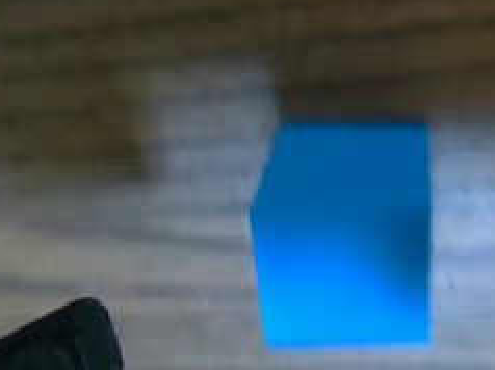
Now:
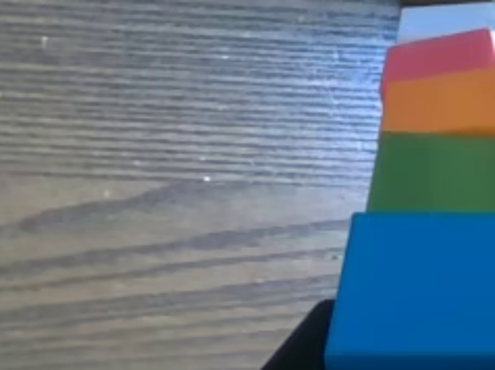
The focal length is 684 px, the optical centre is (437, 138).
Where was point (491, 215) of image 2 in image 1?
moved
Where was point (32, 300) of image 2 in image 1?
out of view
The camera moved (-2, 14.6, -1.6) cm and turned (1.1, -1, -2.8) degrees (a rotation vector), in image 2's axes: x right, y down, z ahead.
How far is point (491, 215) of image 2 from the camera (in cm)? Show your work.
Match in image 1: it moved, so can't triangulate
Estimated depth: about 9.9 cm
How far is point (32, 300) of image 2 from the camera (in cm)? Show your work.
Match in image 1: out of view, so can't triangulate
Estimated depth: about 23.1 cm
